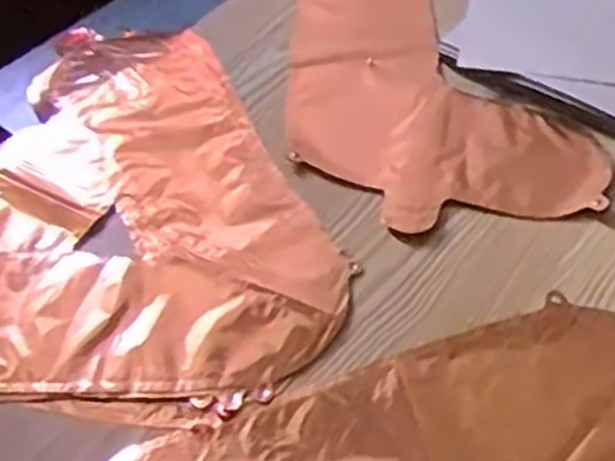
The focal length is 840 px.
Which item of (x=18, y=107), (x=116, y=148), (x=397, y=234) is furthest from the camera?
(x=18, y=107)

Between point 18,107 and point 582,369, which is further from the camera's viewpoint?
point 18,107

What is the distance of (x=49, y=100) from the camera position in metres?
0.789

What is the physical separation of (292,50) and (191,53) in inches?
3.69

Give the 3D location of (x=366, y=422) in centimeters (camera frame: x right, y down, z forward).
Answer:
(3.7, 12.0, 53.6)

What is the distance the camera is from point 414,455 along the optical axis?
52.0 cm

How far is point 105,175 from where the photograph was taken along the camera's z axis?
0.705 metres

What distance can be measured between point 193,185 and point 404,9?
343 mm

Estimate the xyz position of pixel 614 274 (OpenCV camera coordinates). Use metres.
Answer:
(0.216, 0.031, 0.594)

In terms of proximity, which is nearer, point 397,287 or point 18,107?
point 397,287

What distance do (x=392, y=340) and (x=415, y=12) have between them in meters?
0.440

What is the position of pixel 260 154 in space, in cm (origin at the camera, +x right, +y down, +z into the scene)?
(-3.9, -6.2, 69.4)

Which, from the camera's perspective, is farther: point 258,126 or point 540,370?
point 258,126

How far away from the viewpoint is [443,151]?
0.689 m

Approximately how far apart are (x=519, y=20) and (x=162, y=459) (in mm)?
496

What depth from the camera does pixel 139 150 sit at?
70.8 centimetres

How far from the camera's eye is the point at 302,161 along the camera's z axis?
0.676m

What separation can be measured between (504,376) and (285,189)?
228 millimetres

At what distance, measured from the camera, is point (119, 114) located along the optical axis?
2.406ft

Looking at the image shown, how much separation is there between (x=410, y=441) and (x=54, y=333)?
0.252 m

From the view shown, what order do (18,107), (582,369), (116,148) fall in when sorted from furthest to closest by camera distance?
(18,107)
(116,148)
(582,369)

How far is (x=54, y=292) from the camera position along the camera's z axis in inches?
23.87

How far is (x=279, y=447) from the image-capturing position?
0.529m
